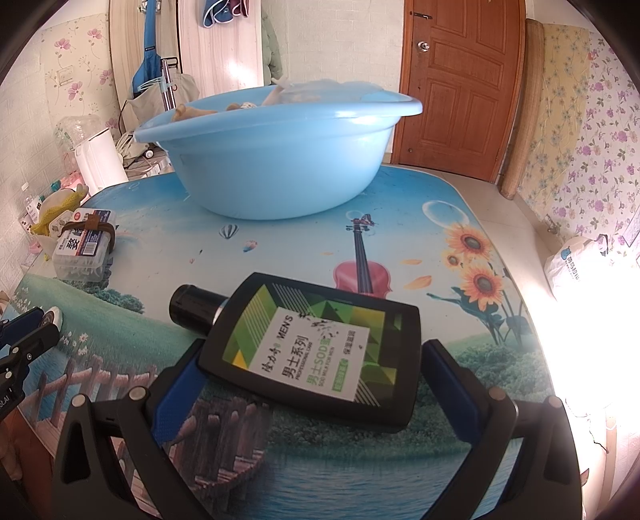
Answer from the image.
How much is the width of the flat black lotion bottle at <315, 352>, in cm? The flat black lotion bottle at <315, 352> is approximately 4.2 cm in width.
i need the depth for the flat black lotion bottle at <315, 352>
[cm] The distance between the lens and the flat black lotion bottle at <315, 352> is 9.3 cm.
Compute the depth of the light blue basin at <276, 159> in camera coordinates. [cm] Seen from the camera, the light blue basin at <276, 159> lies at a depth of 13.6 cm.
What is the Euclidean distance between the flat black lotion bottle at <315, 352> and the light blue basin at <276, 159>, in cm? The direct distance between the flat black lotion bottle at <315, 352> and the light blue basin at <276, 159> works out to 11.0 cm.
